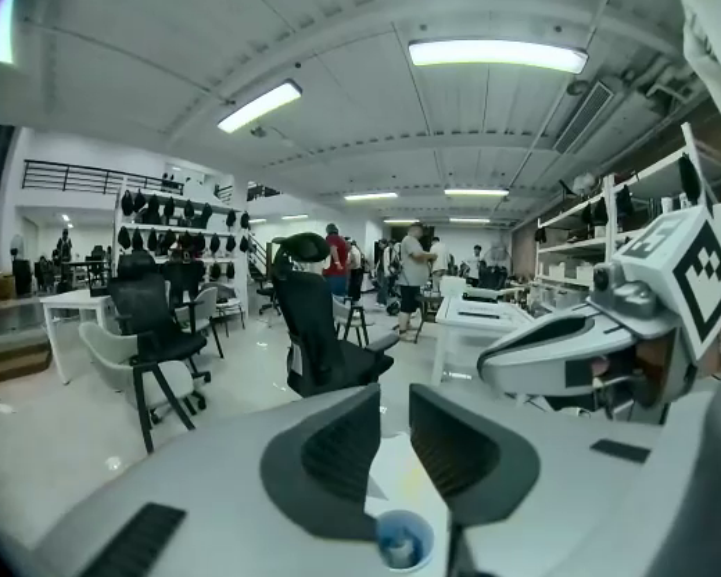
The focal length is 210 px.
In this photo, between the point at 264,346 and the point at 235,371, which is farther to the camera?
the point at 264,346

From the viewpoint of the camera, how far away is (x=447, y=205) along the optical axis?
399.0 centimetres

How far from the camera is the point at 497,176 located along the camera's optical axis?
310.4 cm

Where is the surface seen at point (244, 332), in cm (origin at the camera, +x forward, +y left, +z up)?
(285.7, 167.7, -62.9)

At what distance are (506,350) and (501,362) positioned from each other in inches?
0.71

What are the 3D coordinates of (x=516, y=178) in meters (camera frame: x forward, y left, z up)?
(2.943, -2.847, 2.073)

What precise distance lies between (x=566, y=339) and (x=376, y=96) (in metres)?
2.684

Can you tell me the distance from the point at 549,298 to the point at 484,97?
261.7 centimetres

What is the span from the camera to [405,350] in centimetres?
252.4

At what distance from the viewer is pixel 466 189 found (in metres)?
3.191

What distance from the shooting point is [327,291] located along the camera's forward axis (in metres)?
0.839

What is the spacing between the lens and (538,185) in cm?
298.7

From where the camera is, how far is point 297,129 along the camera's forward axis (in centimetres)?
249.5

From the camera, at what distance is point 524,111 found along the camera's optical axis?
56.05 inches

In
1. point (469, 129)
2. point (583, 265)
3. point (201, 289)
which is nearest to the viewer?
point (583, 265)

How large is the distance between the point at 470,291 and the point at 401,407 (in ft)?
3.448

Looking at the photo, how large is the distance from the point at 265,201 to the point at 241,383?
14.493 feet

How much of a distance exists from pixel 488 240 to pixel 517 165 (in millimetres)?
1743

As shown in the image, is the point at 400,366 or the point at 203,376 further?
the point at 400,366

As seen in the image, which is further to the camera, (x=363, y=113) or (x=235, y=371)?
(x=363, y=113)

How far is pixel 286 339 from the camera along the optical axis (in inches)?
109.00

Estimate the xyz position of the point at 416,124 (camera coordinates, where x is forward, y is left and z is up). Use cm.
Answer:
(217.0, -66.0, 210.8)

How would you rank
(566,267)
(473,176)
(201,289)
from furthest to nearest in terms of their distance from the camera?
(473,176)
(201,289)
(566,267)
